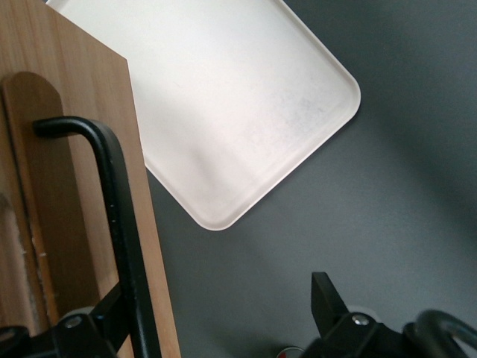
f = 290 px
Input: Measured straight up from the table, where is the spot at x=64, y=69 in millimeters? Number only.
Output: 233
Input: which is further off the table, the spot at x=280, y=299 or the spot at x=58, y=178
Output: spot at x=58, y=178
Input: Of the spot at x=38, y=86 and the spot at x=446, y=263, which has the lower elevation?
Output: spot at x=446, y=263
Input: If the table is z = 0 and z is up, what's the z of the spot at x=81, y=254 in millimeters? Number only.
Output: 253
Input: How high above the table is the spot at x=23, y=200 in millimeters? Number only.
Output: 274
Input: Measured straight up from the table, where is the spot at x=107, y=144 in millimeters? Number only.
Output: 266
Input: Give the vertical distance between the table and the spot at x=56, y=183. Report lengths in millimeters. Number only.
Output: 258
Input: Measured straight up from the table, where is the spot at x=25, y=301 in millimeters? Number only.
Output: 283
